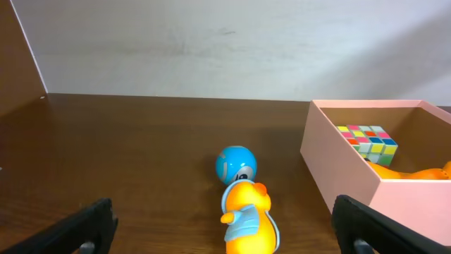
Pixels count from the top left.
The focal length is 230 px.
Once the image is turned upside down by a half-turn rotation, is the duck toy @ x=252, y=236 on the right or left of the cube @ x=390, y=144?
Right
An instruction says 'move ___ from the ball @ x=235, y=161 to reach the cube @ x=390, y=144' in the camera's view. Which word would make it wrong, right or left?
Left
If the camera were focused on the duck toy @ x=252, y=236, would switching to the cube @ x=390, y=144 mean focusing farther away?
Yes
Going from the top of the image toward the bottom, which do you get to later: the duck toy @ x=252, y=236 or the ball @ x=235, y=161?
The duck toy
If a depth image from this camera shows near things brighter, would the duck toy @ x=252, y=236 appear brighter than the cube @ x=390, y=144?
Yes
